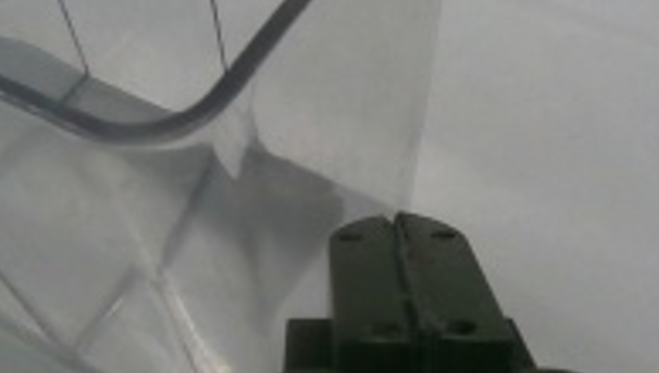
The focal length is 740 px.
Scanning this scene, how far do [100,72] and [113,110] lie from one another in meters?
0.016

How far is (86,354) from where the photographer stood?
0.418 feet

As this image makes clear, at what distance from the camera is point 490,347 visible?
7.6 cm

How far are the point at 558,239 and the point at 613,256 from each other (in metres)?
0.011

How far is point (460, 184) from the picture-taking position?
157 millimetres

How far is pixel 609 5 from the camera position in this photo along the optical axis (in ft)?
0.624

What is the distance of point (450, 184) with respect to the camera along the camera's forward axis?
0.158 meters

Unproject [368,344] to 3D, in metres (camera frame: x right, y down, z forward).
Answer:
(0.004, 0.017, 0.077)

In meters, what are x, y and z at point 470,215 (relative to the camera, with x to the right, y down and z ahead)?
(0.029, 0.006, 0.153)

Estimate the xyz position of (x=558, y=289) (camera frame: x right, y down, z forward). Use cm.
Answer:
(4.5, 2.0, 14.3)

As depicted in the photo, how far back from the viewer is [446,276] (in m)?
0.090

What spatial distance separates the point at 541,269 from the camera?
0.477 feet

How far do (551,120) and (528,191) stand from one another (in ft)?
0.069

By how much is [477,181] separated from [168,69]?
85 millimetres

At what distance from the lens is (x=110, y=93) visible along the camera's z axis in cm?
18.9

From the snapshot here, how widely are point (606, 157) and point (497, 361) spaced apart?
0.322ft

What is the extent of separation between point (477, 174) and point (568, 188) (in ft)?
0.064

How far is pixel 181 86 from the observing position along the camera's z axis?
18.9 centimetres
